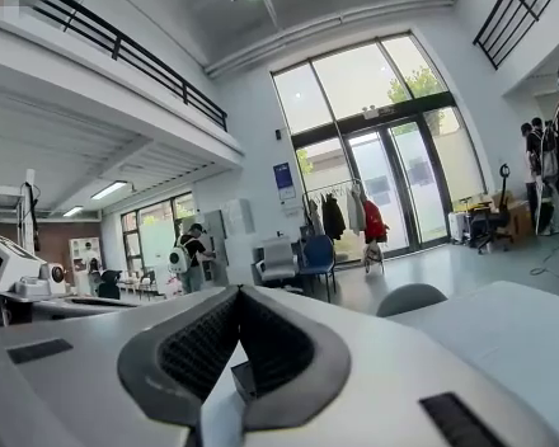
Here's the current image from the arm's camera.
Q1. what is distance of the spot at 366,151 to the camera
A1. I'd say 3.44 m.

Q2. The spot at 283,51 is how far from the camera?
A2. It's roughly 3.27 m from the lens.

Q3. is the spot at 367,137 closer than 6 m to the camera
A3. yes

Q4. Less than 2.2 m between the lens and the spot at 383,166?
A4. no

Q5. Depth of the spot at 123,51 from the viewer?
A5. Around 1.25 m.

